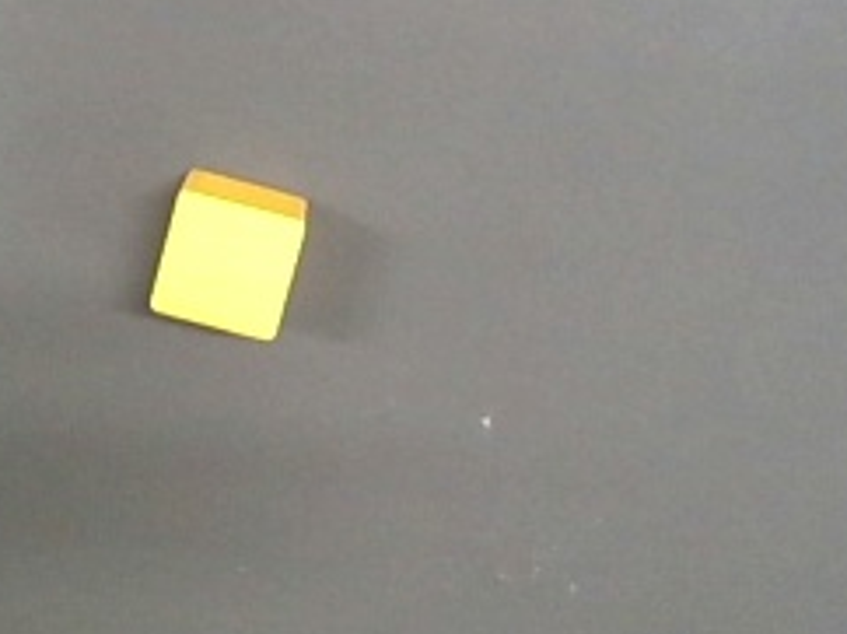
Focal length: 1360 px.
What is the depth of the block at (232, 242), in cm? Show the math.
Real size ≈ 5.9 cm
Edges: (210, 328), (249, 182)
Size in pixels = sqrt((249 - 210)^2 + (328 - 182)^2) = 151 px
Distance = focal length * real size / size in pixels = 1360 * 5.9 / 151 = 53.1 cm
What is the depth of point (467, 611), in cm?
60.1
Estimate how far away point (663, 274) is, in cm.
57.3
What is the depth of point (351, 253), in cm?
57.3
